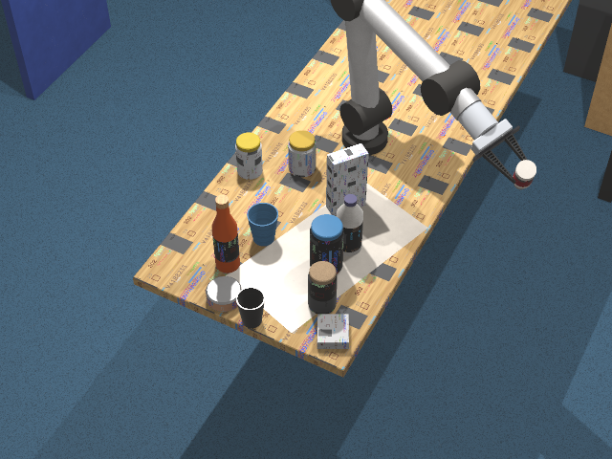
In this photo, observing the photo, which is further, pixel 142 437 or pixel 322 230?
pixel 142 437

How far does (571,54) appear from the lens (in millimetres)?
4150

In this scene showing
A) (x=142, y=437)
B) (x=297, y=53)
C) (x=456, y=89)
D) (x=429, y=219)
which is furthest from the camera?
(x=297, y=53)

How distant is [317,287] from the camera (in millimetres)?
2434

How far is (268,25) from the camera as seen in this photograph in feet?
14.520

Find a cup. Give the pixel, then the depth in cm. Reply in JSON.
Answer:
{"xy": [263, 223], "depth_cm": 267.1}

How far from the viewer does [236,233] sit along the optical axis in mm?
2521

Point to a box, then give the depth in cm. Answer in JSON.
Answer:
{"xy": [346, 176], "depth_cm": 262.8}

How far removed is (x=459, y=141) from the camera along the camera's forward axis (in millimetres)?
2898

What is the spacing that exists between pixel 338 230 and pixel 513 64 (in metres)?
0.939

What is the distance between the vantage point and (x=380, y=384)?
10.749ft

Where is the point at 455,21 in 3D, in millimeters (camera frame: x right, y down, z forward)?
(451, -627, 3236)

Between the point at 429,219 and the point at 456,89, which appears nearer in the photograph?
the point at 456,89

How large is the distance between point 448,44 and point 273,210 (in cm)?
88.8

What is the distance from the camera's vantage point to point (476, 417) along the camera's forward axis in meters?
3.200

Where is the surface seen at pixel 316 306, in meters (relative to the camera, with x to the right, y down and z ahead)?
(0.023, 0.179, 2.491)

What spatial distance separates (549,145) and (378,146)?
4.324ft

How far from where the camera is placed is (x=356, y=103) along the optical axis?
277.0 centimetres

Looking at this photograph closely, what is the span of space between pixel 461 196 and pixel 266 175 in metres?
1.173
